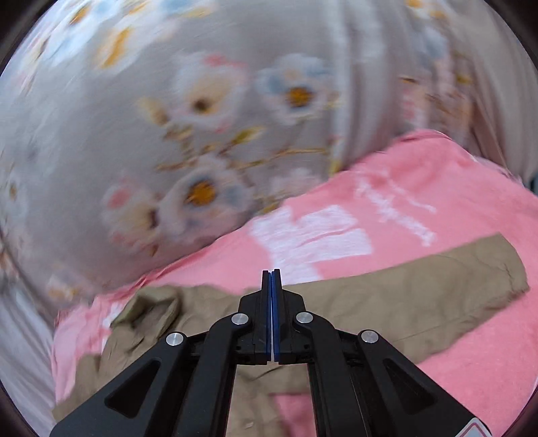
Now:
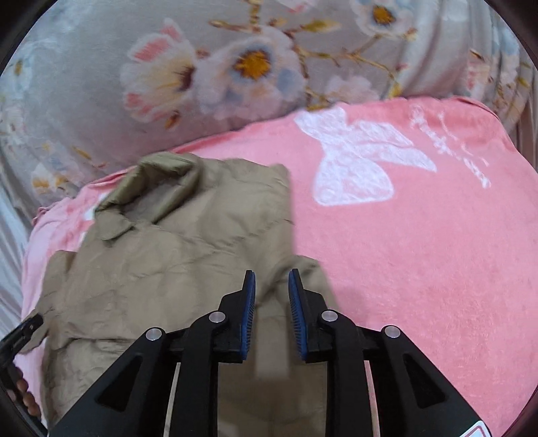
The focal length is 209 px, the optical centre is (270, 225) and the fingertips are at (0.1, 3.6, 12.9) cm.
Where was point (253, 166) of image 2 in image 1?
[216, 291]
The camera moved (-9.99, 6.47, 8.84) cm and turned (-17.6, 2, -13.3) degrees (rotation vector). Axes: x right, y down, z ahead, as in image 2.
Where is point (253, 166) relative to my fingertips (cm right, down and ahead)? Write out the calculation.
Same point in image 1: (216, 291)
Lens distortion: too large to triangulate
Depth by eye ≈ 28.3 cm
Right of the camera ≈ -2.3 cm
Down from the camera ≈ -8.3 cm
From the fingertips = (right, down, depth) − fingertips = (-2.3, -8.3, 28.3) − (0.1, 3.6, 12.9) = (-2.4, -11.9, 15.4) cm
Between the fingers? no
